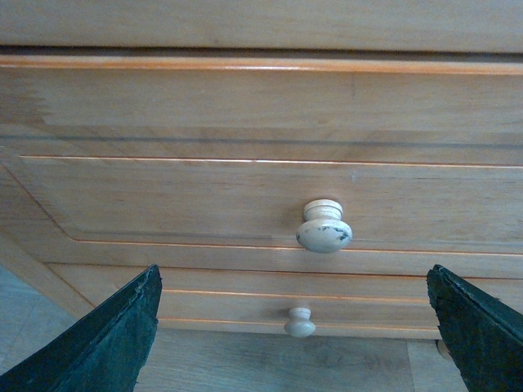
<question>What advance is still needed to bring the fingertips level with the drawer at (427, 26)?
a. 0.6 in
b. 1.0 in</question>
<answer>b.</answer>
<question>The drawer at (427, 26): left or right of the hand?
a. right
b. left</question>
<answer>a.</answer>
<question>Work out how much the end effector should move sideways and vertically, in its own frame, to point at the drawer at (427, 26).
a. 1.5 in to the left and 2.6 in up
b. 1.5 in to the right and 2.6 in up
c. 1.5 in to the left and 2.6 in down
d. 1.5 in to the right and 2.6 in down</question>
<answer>b.</answer>
